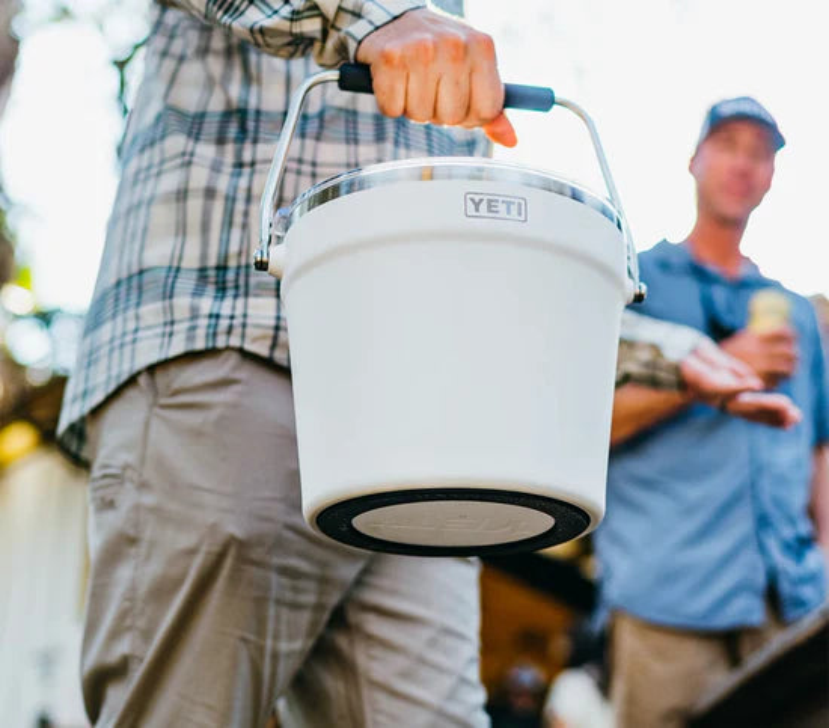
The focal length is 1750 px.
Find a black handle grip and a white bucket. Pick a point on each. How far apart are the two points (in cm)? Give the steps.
Black handle grip: pixel (510, 98), depth ≈ 125.8 cm
White bucket: pixel (451, 354), depth ≈ 110.3 cm
Difference across the image ≈ 19.1 cm
Depth difference = 125.8 - 110.3 = 15.5 cm
Straight-line distance = sqrt(difference across the image^2 + depth difference^2) = sqrt(19.1^2 + 15.5^2) = 24.6 cm
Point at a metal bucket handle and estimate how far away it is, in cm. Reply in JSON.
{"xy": [365, 85], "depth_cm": 124.1}
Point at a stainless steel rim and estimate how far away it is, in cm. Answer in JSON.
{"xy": [437, 175], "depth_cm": 113.6}
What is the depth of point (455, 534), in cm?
119.5
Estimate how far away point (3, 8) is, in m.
1.219
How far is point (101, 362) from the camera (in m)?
1.402
